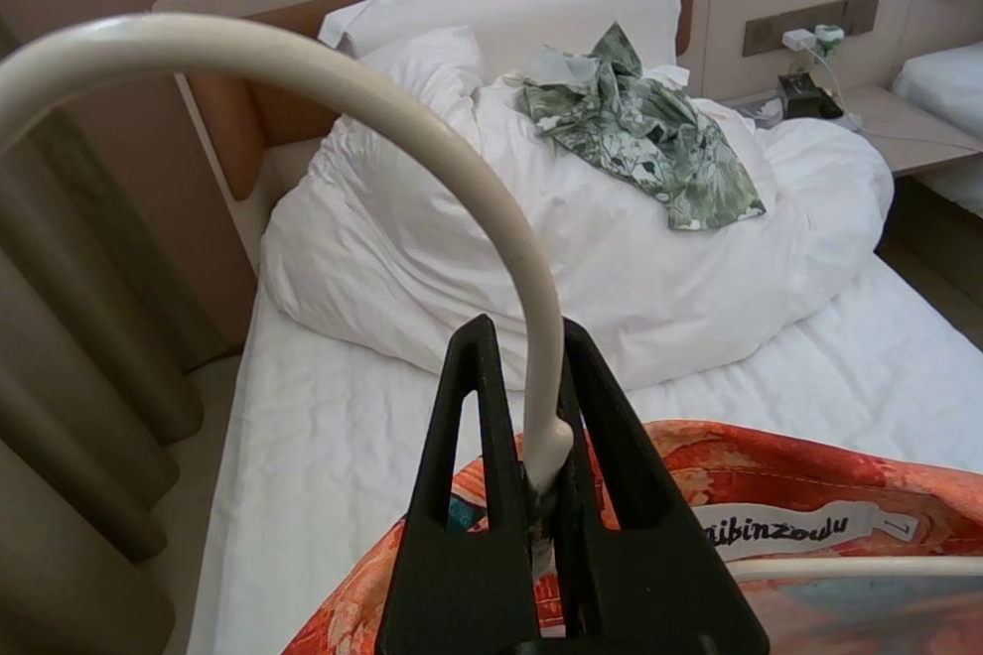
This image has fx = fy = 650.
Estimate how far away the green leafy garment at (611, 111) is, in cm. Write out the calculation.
True size ≈ 39.0 cm
Endpoints: (548, 48), (725, 225)
Size in pixels = √((725 − 548)² + (225 − 48)²) = 250 px
Depth = focal length × true size ÷ size in pixels = 650 × 39.0 ÷ 250 = 101.4 cm
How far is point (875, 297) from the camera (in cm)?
107.4
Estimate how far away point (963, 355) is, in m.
0.957
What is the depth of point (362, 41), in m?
1.102
